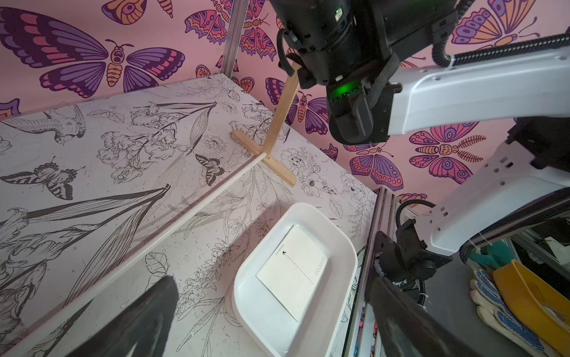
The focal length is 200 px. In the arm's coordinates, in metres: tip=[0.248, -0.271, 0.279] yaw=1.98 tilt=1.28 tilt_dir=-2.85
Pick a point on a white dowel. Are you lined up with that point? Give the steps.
White dowel: at (161, 236)
Spot straight below the gripper: (204, 354)
Offset right in the picture ≈ -0.104 m
Offset up in the picture ≈ 0.135 m
Picture right, in the arm's axes = (cos(yaw), sin(yaw)) = (cos(1.98), sin(1.98)) = (-0.398, 0.917)
Picture up, in the arm's axes = (-sin(yaw), cos(yaw)) = (-0.917, -0.398)
Move = offset right × picture right + offset up × picture up = -0.104 × (-0.398, 0.917) + 0.135 × (-0.917, -0.398) = (-0.082, -0.149) m
Target = tip + move = (0.248, -0.271) + (-0.082, -0.149) = (0.166, -0.420) m
Length of the move = √((-0.082)² + (-0.149)²) = 0.170 m
Lined up (within 0.02 m)? 0.170 ≥ 0.02, so no
